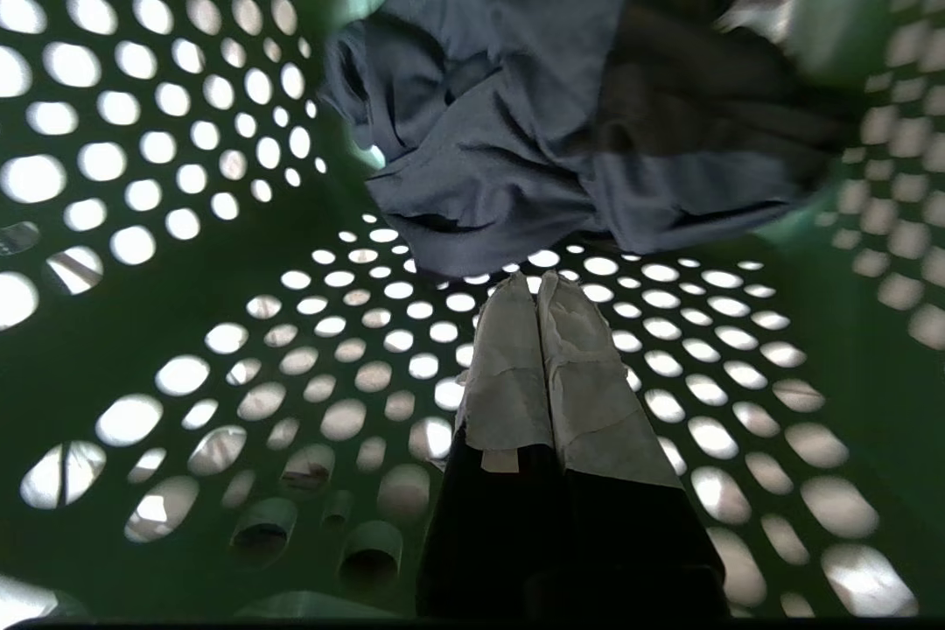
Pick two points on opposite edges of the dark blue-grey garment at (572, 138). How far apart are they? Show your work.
Actual size: about 27.0 cm
Opposite edges: (354, 138), (842, 138)
Size in the image = 842 - 354 = 488 px
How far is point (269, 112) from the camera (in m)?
0.317
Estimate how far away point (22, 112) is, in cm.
20.2
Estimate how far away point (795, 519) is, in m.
0.187
